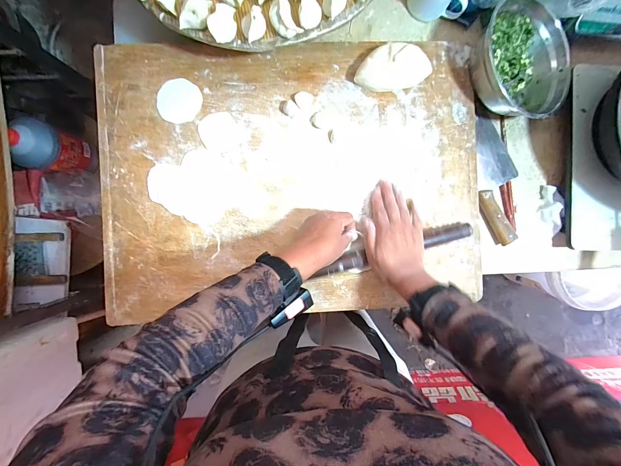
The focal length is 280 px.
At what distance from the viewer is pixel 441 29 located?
0.575 m

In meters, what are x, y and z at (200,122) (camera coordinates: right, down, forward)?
(-0.196, -0.196, 0.505)

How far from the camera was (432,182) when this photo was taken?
52.8cm

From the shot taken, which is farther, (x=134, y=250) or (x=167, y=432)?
(x=134, y=250)

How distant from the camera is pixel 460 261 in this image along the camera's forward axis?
1.742 ft

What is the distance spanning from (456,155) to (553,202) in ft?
0.737

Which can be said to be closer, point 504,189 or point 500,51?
point 500,51

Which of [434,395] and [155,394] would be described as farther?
[434,395]

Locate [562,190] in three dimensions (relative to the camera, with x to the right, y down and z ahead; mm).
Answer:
(492, -83, 555)

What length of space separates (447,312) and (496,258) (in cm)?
29.2

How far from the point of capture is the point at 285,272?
36.3 centimetres

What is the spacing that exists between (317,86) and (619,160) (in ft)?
1.674

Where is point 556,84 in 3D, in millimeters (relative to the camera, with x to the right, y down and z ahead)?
(464, -279, 535)

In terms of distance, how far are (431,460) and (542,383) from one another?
175mm

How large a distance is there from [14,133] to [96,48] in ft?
1.498

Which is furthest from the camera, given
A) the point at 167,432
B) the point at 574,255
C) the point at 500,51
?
the point at 574,255

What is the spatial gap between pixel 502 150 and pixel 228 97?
0.539 m

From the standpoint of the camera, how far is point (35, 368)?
61.5 centimetres

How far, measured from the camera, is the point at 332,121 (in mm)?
514

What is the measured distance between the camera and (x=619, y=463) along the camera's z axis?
0.654ft

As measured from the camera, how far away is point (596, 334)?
138.4 centimetres

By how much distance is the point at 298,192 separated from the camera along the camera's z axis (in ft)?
1.683

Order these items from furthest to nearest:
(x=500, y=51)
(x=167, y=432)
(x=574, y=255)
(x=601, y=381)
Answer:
(x=601, y=381) > (x=574, y=255) > (x=500, y=51) > (x=167, y=432)
